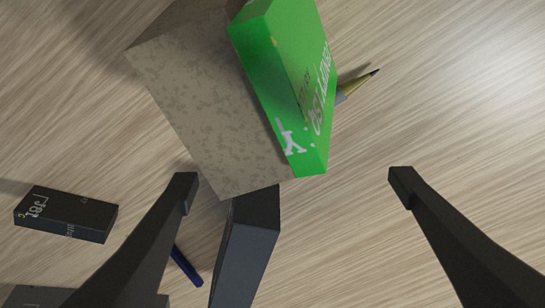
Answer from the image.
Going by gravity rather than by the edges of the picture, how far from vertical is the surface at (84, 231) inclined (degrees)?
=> 89°
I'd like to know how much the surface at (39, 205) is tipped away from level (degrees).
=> 90°
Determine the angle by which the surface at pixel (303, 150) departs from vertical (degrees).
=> 78°
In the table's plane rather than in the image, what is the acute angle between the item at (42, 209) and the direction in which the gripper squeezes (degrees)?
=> 21°
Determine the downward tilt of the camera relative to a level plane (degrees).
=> 55°
